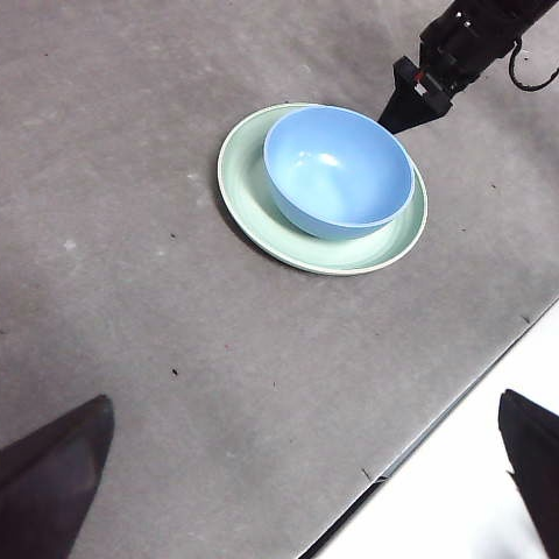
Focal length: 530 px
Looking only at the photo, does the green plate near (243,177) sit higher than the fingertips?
Yes
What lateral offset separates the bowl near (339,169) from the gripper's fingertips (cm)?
Right: 3.0 cm
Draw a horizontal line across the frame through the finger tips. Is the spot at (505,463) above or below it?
Below
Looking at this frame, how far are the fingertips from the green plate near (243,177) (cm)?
About 39.2 cm
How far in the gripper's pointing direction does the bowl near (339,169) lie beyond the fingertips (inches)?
About 16.4 in
